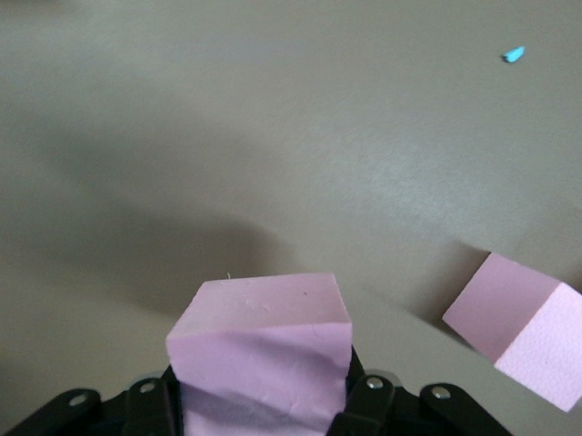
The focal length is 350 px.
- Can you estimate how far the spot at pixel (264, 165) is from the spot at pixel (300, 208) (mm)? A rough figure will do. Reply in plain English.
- Between the spot at pixel (300, 208) and the spot at pixel (264, 165), the distance is 37 mm.
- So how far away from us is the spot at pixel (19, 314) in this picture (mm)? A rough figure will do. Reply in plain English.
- Relative to the camera, the spot at pixel (19, 314) sits at a depth of 236 mm.
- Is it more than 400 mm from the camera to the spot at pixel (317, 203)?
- No.
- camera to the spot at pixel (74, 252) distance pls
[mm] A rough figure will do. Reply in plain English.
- Seen from the camera, the spot at pixel (74, 252) lies at a depth of 231 mm.
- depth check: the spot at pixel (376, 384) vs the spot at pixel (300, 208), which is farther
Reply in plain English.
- Ranking the spot at pixel (376, 384) and the spot at pixel (300, 208) by depth, the farther comes out as the spot at pixel (300, 208).
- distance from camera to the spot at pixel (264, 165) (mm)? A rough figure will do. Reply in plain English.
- The z-distance from the camera to the spot at pixel (264, 165) is 229 mm.
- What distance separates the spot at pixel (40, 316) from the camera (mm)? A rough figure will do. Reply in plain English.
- The depth of the spot at pixel (40, 316) is 237 mm.
